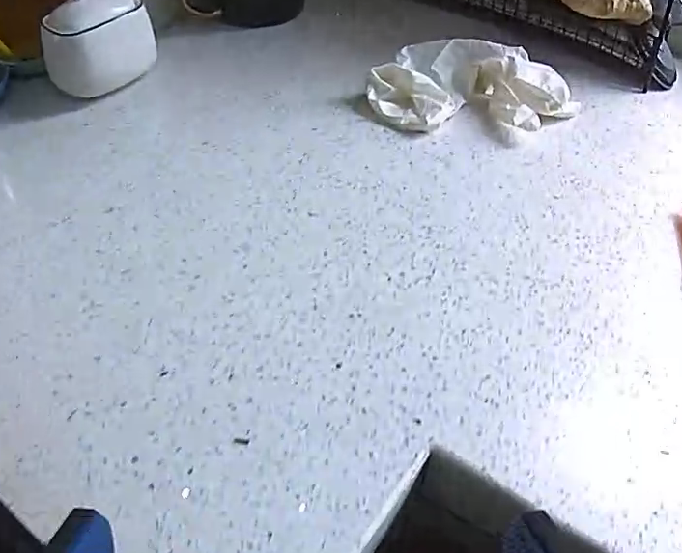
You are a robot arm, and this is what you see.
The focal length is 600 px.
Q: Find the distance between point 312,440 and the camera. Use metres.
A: 0.241
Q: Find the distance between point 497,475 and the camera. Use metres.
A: 0.232
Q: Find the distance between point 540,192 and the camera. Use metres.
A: 0.354
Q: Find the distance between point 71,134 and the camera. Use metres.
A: 0.389
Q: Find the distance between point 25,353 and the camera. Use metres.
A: 0.264
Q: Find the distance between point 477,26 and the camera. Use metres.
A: 0.518
